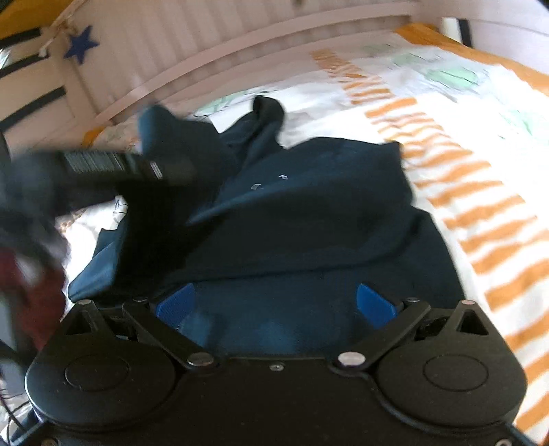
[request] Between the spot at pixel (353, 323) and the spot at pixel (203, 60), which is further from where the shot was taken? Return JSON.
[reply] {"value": "spot at pixel (203, 60)"}
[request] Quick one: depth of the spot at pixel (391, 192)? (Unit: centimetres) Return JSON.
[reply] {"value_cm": 20.7}
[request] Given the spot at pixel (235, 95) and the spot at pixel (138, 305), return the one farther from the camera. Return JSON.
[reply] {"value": "spot at pixel (235, 95)"}
